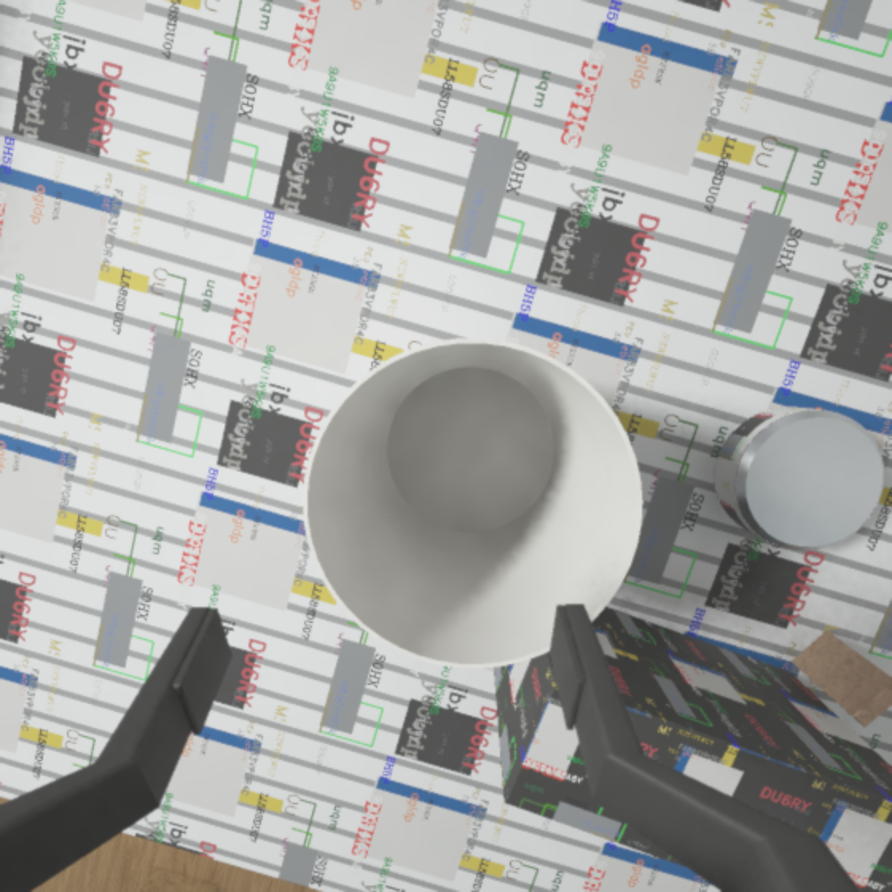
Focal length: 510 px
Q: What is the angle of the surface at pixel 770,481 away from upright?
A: 90 deg
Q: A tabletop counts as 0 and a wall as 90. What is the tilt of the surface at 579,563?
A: 87 deg
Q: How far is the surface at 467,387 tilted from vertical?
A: 90 deg
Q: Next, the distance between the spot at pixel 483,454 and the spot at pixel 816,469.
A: 19.5 cm
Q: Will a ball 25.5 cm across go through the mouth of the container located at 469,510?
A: No
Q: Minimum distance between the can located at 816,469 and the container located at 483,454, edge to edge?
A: 10.0 cm
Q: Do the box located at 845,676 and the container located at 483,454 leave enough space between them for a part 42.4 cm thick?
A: No
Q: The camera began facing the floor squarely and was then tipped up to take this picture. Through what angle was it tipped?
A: 8 deg
